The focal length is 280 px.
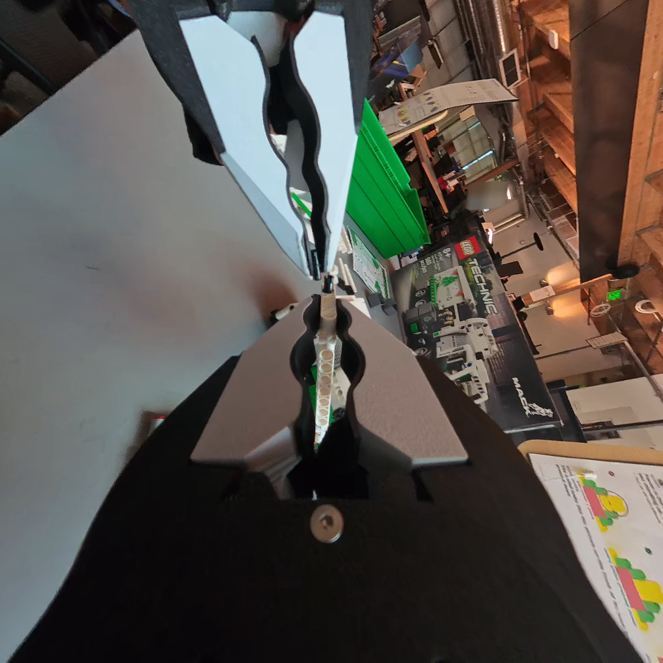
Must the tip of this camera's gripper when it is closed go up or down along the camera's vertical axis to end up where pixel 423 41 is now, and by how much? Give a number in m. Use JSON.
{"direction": "up", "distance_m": 4.079}

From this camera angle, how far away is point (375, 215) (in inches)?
21.41

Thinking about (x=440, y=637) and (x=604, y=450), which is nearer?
(x=440, y=637)

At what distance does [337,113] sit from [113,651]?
0.17 meters

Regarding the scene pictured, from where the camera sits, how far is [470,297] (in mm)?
500

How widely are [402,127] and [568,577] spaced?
1.25 metres

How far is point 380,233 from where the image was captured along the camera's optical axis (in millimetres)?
580

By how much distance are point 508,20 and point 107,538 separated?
7.73 m

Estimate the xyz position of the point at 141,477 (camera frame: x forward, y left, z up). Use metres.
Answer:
(0.060, 0.041, -0.032)

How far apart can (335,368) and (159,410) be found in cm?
12.5

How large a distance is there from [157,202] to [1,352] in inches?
5.60

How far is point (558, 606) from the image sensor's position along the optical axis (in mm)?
41

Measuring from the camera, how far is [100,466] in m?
0.14

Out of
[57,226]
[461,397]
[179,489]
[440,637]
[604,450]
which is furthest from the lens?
[604,450]

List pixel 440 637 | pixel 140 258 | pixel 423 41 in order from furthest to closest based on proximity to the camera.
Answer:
pixel 423 41 > pixel 140 258 > pixel 440 637

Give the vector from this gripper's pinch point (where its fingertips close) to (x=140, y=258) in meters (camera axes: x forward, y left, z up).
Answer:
(0.037, 0.129, 0.034)

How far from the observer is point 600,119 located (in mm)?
3537

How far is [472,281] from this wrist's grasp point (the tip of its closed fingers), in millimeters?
445

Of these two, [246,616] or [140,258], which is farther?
[140,258]

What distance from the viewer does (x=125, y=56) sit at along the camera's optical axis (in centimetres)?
23.7

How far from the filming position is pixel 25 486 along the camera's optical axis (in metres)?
0.12

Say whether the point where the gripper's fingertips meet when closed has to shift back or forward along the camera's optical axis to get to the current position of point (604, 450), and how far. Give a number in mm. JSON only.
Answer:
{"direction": "forward", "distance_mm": 262}

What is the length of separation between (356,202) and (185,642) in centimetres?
56.5

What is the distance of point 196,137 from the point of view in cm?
13.8

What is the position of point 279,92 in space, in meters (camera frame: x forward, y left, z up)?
(0.135, 0.025, 0.116)

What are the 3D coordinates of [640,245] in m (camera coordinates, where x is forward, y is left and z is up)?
(4.844, -5.373, 1.500)

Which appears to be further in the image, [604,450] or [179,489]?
[604,450]
